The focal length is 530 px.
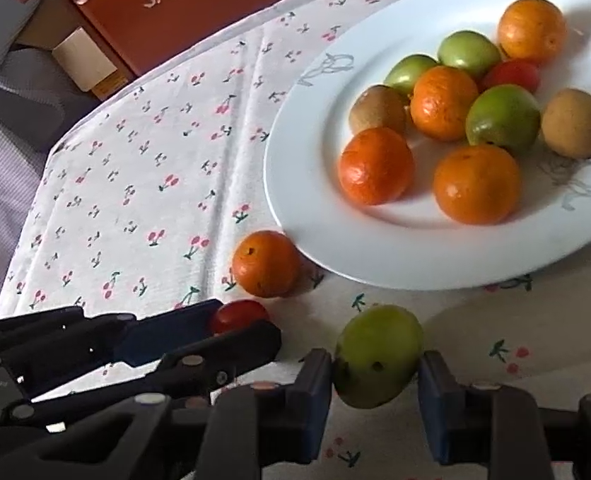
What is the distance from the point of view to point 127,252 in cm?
32.3

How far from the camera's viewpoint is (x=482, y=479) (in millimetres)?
146

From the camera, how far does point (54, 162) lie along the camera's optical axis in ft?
1.599

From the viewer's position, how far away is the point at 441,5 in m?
0.280

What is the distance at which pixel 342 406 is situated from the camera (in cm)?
18.7

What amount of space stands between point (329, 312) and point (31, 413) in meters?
0.124

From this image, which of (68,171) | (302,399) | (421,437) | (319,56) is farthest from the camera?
(68,171)

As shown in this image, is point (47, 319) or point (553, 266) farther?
point (47, 319)

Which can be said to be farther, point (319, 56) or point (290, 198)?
point (319, 56)

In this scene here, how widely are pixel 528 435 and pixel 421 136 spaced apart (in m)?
0.182

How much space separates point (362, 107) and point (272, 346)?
115 millimetres

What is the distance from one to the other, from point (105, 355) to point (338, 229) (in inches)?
4.39

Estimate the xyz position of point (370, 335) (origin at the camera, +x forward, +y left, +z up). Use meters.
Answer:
(0.137, -0.020, -0.025)

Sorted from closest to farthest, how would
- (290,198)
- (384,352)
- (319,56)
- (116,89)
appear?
(384,352) → (290,198) → (319,56) → (116,89)

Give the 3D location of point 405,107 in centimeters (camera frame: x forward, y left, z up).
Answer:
(24.0, -5.1, 6.3)

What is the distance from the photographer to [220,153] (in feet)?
1.076

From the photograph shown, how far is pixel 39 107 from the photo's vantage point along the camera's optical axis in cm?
58.0

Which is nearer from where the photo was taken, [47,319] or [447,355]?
[447,355]

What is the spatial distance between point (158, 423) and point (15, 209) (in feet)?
2.115

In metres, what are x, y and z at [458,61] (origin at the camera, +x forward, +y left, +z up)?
(0.226, -0.074, 0.084)

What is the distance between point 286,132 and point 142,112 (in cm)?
20.9

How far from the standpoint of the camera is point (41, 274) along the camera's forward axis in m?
0.371

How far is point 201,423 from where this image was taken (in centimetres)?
9.2
